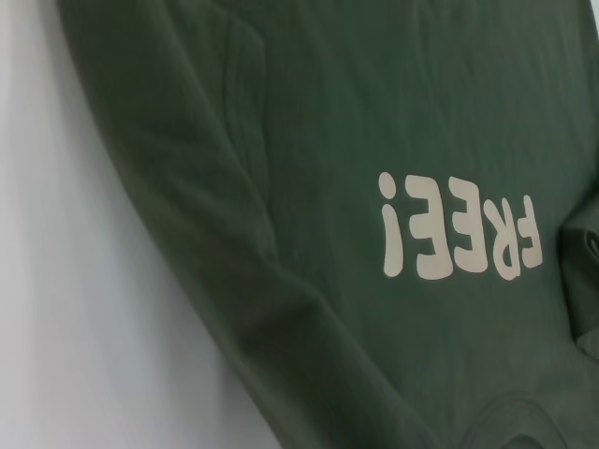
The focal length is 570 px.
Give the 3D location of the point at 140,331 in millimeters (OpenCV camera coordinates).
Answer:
(-47, 32, 176)

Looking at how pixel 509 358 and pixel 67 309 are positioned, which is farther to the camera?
pixel 509 358

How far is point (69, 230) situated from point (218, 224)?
46mm

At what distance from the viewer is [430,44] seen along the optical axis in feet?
1.059

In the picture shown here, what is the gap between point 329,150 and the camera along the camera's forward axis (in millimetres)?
248

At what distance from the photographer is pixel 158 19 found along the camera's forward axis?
0.590 ft

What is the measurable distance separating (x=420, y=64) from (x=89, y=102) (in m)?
0.197

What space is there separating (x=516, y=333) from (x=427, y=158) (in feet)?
0.399

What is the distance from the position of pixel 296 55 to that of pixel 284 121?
0.032 metres

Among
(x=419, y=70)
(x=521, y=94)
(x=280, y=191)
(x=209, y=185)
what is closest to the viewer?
(x=209, y=185)

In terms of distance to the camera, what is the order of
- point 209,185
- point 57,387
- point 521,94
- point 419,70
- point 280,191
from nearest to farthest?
point 57,387
point 209,185
point 280,191
point 419,70
point 521,94

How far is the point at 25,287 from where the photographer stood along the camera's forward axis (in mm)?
155

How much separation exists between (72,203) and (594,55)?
1.667ft

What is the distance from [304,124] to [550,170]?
253 millimetres

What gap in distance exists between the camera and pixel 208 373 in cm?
19.1

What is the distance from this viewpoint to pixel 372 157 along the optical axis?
10.62 inches

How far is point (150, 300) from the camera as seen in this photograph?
18.0cm

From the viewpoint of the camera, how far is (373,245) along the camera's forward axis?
0.850 feet

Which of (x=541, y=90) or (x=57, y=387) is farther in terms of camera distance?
(x=541, y=90)

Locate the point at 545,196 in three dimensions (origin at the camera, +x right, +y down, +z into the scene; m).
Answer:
(0.176, -0.022, 0.402)

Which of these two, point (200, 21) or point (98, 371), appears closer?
point (98, 371)

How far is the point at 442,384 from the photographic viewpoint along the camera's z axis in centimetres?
27.8

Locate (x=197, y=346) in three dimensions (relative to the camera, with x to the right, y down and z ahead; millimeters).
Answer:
(-32, 39, 189)
